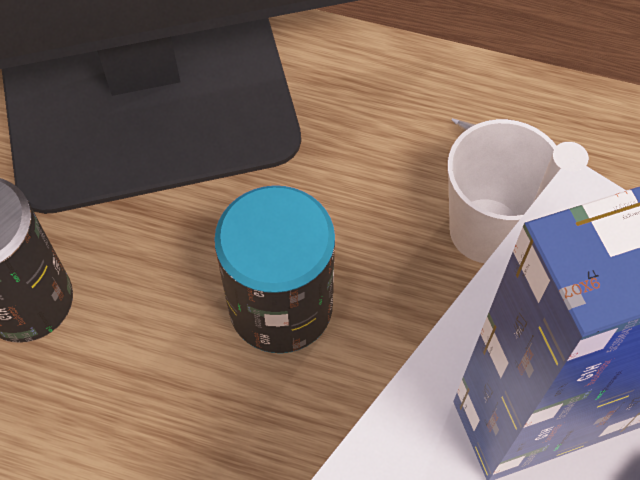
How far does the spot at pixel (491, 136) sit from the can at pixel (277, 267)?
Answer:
around 19.0 cm
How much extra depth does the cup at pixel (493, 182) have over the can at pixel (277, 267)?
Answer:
around 12.8 cm
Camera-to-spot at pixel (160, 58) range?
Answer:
around 72.9 cm
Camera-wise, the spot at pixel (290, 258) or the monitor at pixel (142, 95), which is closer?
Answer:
the spot at pixel (290, 258)
